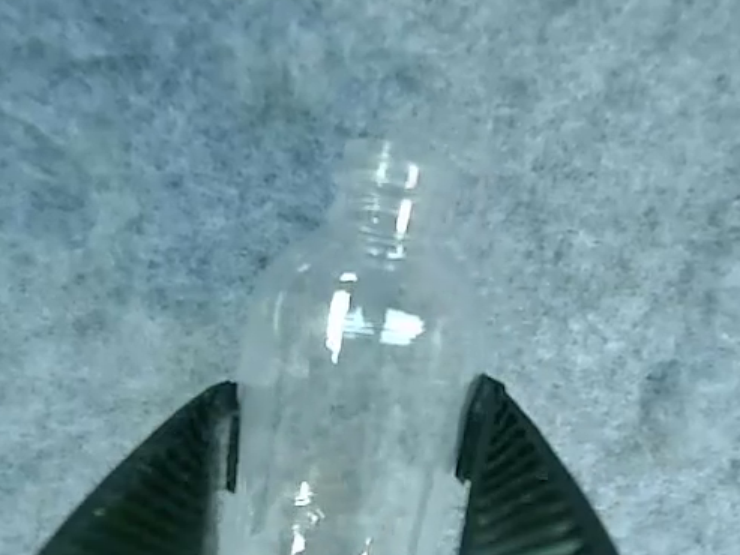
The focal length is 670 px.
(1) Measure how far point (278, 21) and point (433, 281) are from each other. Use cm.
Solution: 5.7
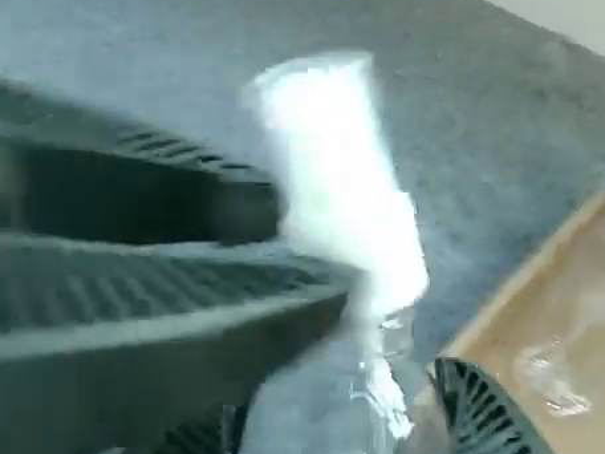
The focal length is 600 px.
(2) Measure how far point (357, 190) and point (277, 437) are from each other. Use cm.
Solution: 4.8
